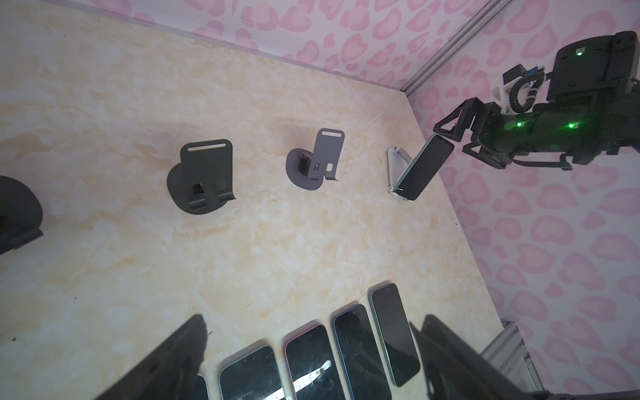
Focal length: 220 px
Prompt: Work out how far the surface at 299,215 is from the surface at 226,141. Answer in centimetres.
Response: 18.4 cm

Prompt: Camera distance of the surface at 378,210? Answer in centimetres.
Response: 50.2 cm

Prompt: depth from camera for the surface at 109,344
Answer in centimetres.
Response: 23.7 cm

